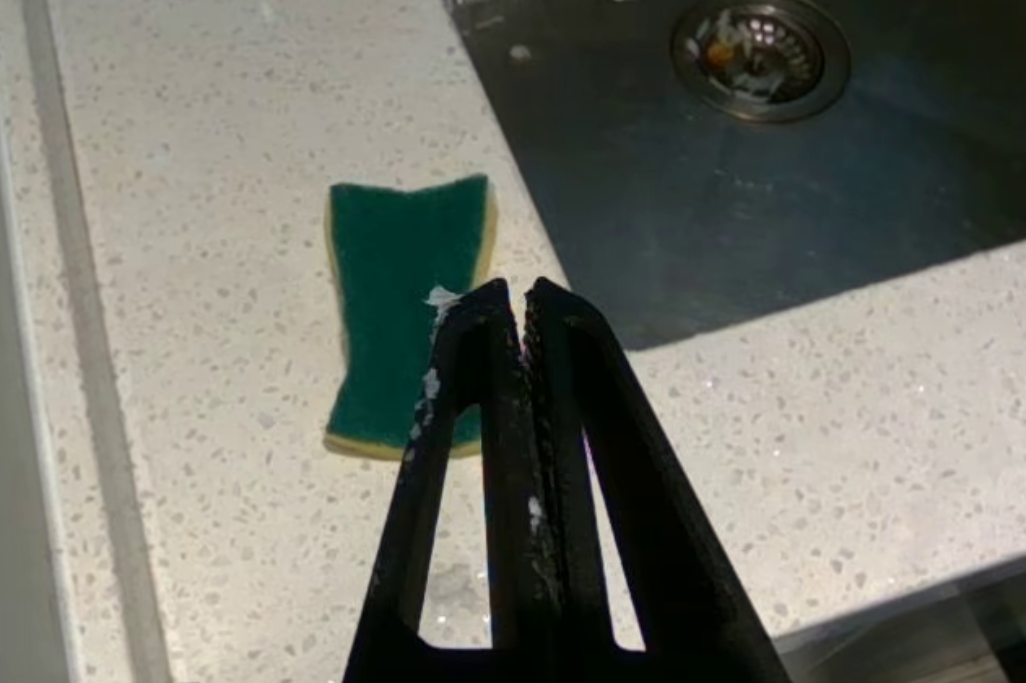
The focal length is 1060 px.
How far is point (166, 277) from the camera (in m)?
0.365
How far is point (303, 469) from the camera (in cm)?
32.2
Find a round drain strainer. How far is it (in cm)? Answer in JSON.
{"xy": [756, 39], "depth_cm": 69.2}
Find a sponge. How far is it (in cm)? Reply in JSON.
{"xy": [408, 238], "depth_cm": 36.2}
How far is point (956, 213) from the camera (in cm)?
62.7
